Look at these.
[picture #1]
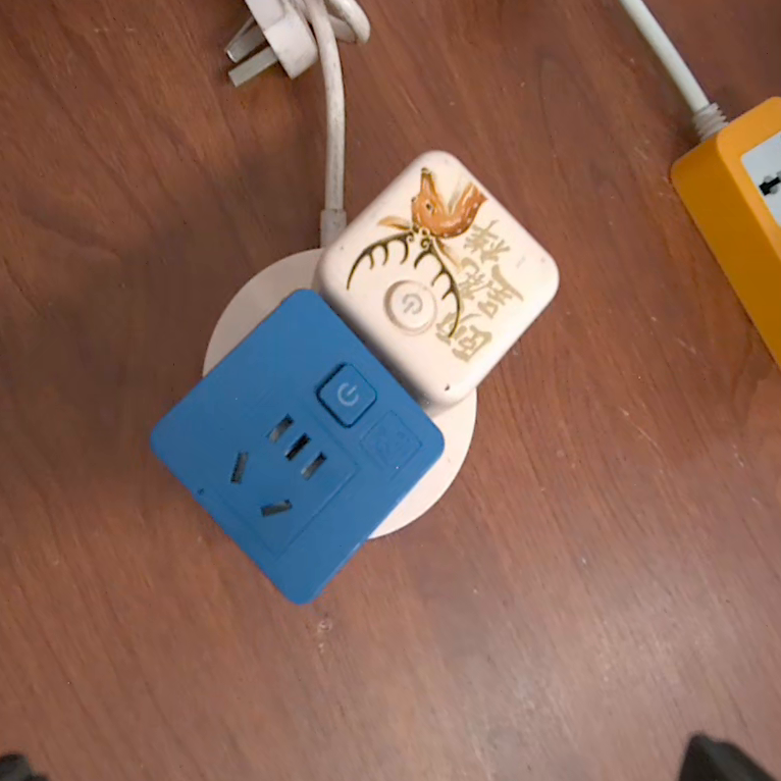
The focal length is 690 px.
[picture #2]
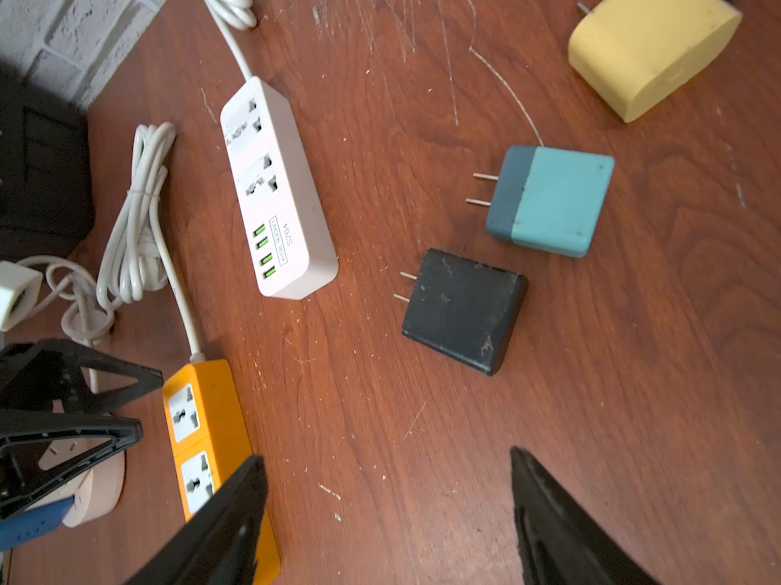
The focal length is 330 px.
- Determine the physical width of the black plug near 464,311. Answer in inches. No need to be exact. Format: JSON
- {"estimate_in": 2}
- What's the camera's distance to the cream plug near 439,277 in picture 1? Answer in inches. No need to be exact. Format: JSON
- {"estimate_in": 8}
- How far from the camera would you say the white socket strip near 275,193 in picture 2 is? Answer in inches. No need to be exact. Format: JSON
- {"estimate_in": 9}
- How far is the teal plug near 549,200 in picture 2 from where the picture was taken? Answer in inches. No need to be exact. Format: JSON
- {"estimate_in": 6}
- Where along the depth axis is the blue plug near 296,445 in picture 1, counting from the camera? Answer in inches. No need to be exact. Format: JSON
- {"estimate_in": 7}
